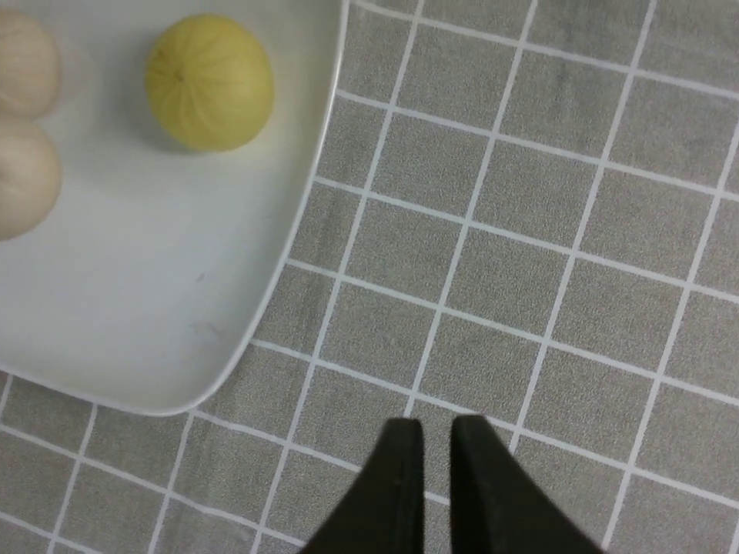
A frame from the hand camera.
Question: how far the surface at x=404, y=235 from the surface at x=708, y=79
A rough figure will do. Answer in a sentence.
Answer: It comes to 15 centimeters.

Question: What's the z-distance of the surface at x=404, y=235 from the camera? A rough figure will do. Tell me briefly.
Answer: 33 centimeters or so.

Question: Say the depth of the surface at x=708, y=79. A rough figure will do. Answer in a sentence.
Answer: I'd say 30 centimeters.

